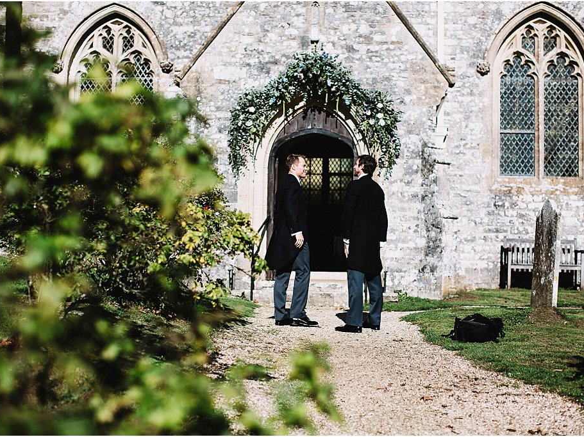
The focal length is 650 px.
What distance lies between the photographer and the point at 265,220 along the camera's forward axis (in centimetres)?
1148

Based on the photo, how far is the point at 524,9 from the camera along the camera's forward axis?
14087 mm

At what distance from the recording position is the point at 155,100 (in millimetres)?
1604

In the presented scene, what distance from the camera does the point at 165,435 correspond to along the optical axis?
202 centimetres

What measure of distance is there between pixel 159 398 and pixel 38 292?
5.49ft

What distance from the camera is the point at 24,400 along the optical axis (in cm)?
202

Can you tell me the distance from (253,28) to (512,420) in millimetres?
8548

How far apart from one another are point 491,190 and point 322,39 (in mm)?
5192

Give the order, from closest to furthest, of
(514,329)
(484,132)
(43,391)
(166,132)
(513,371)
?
1. (166,132)
2. (43,391)
3. (513,371)
4. (514,329)
5. (484,132)

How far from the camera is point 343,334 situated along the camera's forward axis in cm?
772

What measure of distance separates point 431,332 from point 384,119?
4431 mm

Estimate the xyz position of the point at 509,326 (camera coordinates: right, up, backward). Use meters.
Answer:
(2.70, -1.35, -8.06)

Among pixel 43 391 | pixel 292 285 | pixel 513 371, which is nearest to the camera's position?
pixel 43 391

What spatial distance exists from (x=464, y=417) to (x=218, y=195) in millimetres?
4887

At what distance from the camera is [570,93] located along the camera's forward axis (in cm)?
1429

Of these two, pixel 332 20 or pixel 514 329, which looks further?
pixel 332 20

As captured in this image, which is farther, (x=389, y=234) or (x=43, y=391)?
(x=389, y=234)

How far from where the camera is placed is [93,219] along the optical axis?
2211 millimetres

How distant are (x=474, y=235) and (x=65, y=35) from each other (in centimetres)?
988

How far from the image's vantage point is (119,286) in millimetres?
5379

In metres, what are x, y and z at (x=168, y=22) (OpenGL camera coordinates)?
(-2.62, 4.19, -13.89)

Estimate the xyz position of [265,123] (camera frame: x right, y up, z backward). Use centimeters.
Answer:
(-46, 168, -1144)

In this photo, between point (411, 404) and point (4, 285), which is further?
point (411, 404)
